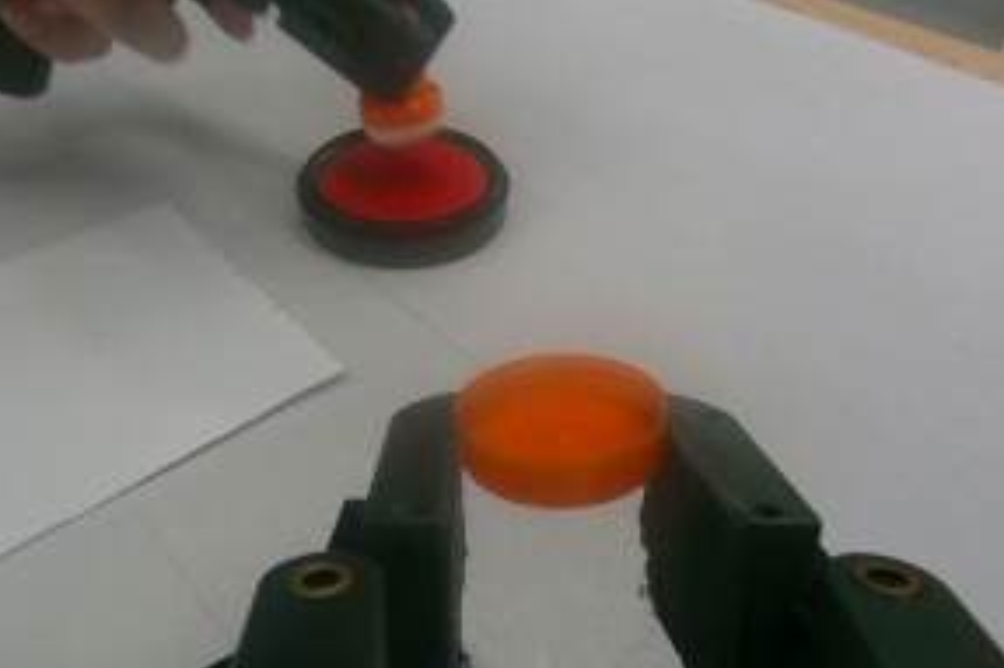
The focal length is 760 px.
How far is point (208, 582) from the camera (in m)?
0.16
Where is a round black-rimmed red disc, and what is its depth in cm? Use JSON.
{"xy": [404, 201], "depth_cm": 23.8}
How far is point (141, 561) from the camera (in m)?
0.16
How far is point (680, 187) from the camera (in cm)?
27.1
